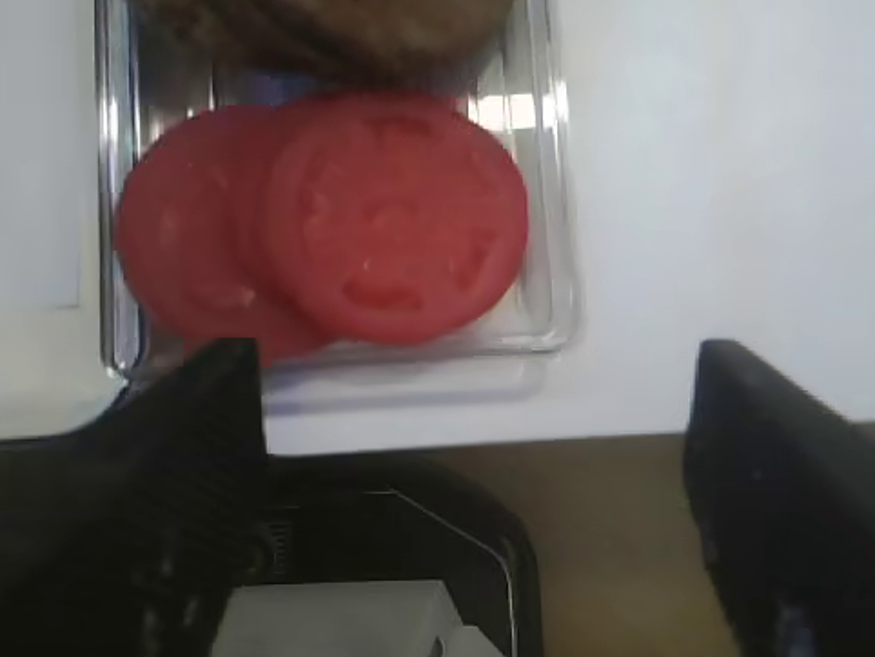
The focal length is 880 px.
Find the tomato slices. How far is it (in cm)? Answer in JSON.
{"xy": [331, 224], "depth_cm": 25.8}
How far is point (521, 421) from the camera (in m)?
0.284
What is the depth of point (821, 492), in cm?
8.1
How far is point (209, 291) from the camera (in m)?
0.253
